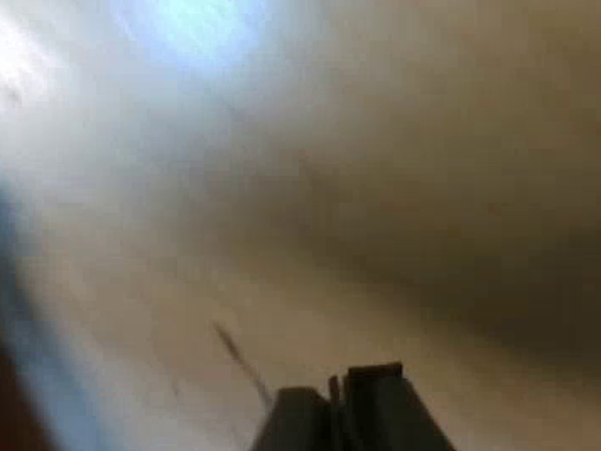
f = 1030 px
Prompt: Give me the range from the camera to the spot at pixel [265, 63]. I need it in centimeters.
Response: 15.4 centimeters

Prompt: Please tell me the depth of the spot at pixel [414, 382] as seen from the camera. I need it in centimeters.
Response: 17.0 centimeters

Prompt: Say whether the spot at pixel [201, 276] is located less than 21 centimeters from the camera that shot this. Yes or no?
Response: Yes

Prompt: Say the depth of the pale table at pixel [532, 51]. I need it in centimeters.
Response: 15.1 centimeters

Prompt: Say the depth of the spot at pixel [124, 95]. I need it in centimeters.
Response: 15.6 centimeters

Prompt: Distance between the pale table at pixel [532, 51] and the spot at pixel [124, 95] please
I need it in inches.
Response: 2.4 inches

